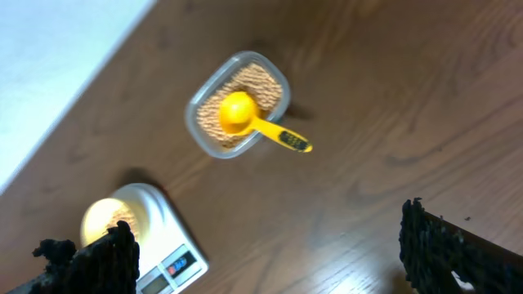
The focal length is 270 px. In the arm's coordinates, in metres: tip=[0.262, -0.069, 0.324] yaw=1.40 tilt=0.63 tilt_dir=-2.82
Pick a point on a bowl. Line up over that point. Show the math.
Bowl: pixel (246, 57)
Where the gripper would land: (330, 193)
Gap right in the image ≈ -0.113 m
Gap up in the image ≈ 0.203 m
Image right, in the arm's axes = (cos(yaw), sin(yaw)) = (cos(1.40), sin(1.40)) = (0.170, 0.985)
Image up, in the arm's axes = (-sin(yaw), cos(yaw)) = (-0.985, 0.170)
Move = gap right × image right + gap up × image up = -0.113 × (0.170, 0.985) + 0.203 × (-0.985, 0.170) = (-0.219, -0.077) m
Target = tip + move = (0.262, -0.069) + (-0.219, -0.077) = (0.043, -0.146) m
Length of the move = √((-0.219)² + (-0.077)²) = 0.232 m
Lined up before the move (within 0.02 m)? 0.232 ≥ 0.02, so no
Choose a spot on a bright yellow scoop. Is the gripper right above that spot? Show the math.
Bright yellow scoop: pixel (240, 121)
Where the gripper would land: (330, 193)
Gap right in the image ≈ -0.127 m
Gap up in the image ≈ 0.109 m
Image right, in the arm's axes = (cos(yaw), sin(yaw)) = (cos(1.40), sin(1.40)) = (0.170, 0.985)
Image up, in the arm's axes = (-sin(yaw), cos(yaw)) = (-0.985, 0.170)
Move = gap right × image right + gap up × image up = -0.127 × (0.170, 0.985) + 0.109 × (-0.985, 0.170) = (-0.129, -0.107) m
Target = tip + move = (0.262, -0.069) + (-0.129, -0.107) = (0.133, -0.176) m
Length of the move = √((-0.129)² + (-0.107)²) = 0.168 m
Lined up (within 0.02 m)? 0.168 ≥ 0.02, so no
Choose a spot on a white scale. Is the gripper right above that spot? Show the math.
White scale: pixel (173, 265)
Where the gripper would land: (330, 193)
Gap right in the image ≈ -0.274 m
Gap up in the image ≈ -0.136 m
Image right, in the arm's axes = (cos(yaw), sin(yaw)) = (cos(1.40), sin(1.40)) = (0.170, 0.985)
Image up, in the arm's axes = (-sin(yaw), cos(yaw)) = (-0.985, 0.170)
Move = gap right × image right + gap up × image up = -0.274 × (0.170, 0.985) + (-0.136) × (-0.985, 0.170) = (0.087, -0.293) m
Target = tip + move = (0.262, -0.069) + (0.087, -0.293) = (0.349, -0.362) m
Length of the move = √(0.087² + (-0.293)²) = 0.306 m
Lined up (within 0.02 m)? 0.306 ≥ 0.02, so no
